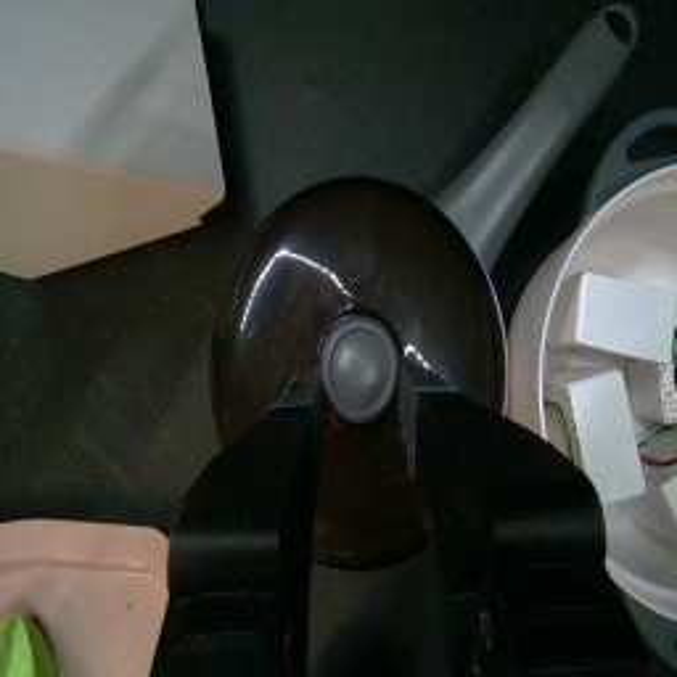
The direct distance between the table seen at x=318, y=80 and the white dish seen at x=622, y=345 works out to 14.6cm.
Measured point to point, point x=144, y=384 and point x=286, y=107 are 11.2cm apart.
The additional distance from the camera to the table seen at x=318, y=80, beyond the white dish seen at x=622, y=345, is 3.8cm.
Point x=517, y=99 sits 18.5cm from the camera.
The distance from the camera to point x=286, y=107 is 18.5cm.
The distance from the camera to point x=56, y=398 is 18.4cm.
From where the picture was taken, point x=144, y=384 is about 18.3cm away.
